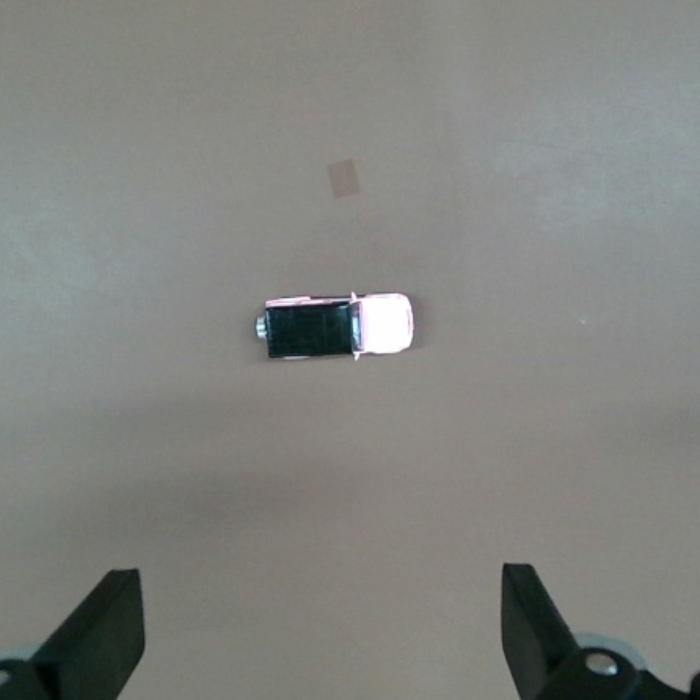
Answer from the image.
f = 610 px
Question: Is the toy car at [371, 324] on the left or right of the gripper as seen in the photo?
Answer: right

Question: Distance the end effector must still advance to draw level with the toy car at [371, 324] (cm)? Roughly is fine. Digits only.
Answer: 36

